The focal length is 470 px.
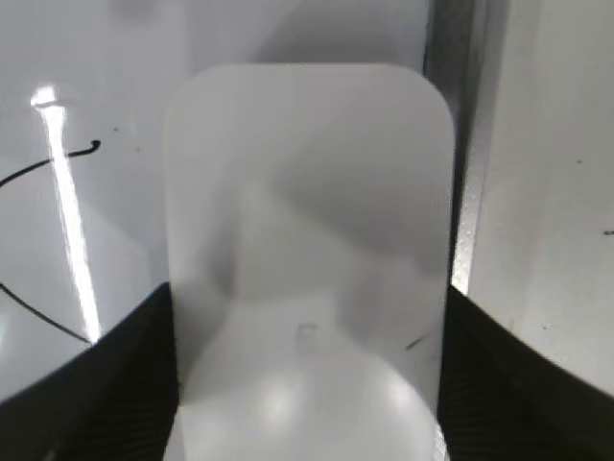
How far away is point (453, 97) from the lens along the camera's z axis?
4.69 inches

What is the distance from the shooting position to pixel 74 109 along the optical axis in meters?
0.129

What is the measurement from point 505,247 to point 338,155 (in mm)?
70

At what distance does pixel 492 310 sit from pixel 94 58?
135mm

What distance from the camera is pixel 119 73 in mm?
124

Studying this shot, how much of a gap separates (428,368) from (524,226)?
56 mm

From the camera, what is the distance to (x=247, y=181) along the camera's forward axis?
0.326 ft

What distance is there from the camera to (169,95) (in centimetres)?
12.5

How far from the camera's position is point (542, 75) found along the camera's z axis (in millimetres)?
121

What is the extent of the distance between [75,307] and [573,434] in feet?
0.470

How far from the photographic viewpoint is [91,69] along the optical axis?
0.124 meters

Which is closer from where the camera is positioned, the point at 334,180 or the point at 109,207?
the point at 334,180

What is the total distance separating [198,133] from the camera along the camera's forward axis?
0.324 ft

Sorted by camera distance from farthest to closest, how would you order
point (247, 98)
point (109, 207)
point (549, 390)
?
1. point (109, 207)
2. point (247, 98)
3. point (549, 390)

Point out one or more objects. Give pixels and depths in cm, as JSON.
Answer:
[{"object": "eraser", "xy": [307, 259], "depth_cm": 10.2}]

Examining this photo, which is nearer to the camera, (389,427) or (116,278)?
(389,427)

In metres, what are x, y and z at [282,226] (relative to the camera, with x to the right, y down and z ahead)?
(-0.006, 0.003, 0.101)

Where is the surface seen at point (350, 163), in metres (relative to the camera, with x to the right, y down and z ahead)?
(0.009, -0.010, 0.098)
